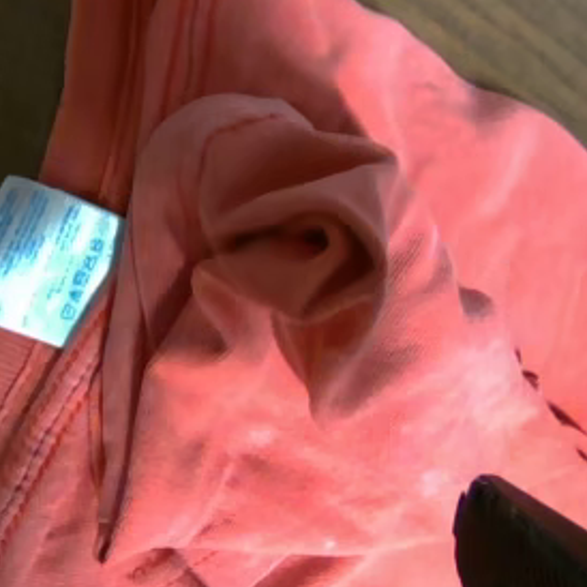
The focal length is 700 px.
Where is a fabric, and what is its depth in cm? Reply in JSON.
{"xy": [408, 313], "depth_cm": 14.3}
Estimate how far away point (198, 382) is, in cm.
14.8
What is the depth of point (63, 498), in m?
0.155
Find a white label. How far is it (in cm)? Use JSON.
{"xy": [33, 266], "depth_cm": 14.8}
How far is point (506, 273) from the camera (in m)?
0.219
